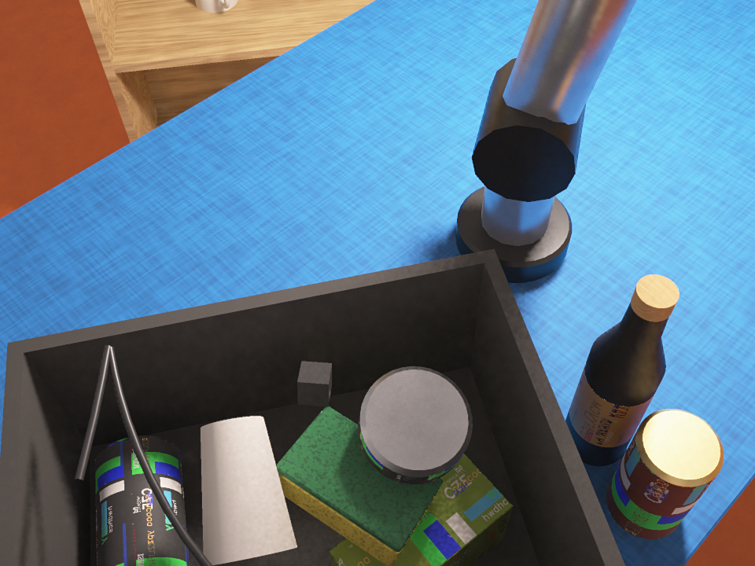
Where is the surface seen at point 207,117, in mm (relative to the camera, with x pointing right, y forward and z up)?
(-222, 1040, 216)

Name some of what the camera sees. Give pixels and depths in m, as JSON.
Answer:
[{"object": "can", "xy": [664, 472], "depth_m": 0.603}, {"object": "bottle", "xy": [622, 375], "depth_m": 0.620}]

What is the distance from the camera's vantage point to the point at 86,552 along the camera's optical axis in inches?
26.93

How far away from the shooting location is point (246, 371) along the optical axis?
2.341 feet

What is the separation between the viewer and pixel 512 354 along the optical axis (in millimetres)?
636

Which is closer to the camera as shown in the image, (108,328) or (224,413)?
(108,328)

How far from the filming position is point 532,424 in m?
0.616

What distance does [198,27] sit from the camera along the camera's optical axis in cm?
152.5

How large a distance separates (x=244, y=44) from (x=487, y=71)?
1.936 feet

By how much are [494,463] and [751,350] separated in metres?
0.297

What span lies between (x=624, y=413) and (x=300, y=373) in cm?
26.6

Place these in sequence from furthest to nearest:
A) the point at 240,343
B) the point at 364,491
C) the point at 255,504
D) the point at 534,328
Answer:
the point at 534,328
the point at 240,343
the point at 364,491
the point at 255,504

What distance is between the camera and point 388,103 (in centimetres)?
104.9

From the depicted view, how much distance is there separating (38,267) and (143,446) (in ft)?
1.056

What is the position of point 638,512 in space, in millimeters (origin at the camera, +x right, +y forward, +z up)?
(216, 658, -189)

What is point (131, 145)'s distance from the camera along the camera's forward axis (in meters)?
1.010

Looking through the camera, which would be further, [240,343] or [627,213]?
[627,213]

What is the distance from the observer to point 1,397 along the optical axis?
79.4 cm
